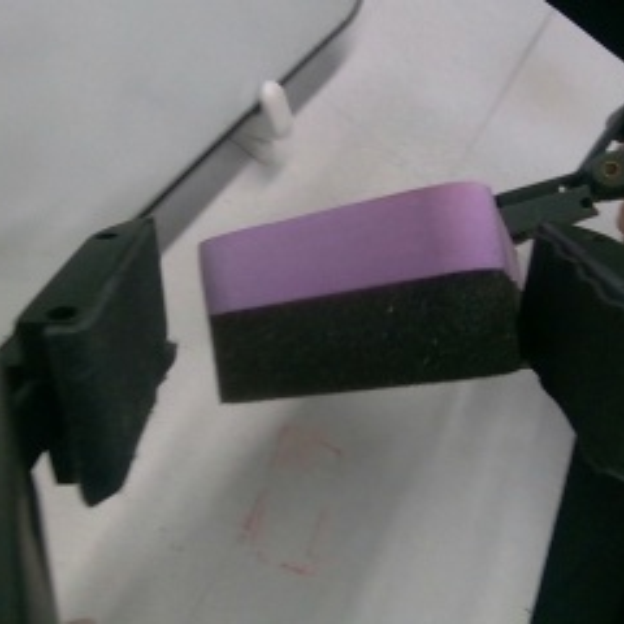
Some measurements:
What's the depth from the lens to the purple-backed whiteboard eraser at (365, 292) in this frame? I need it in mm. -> ~100 millimetres
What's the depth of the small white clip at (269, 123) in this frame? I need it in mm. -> ~228 millimetres
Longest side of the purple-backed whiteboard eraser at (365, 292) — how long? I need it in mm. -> ~56 millimetres
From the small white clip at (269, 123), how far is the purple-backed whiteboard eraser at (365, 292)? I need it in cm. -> ~14.9 centimetres
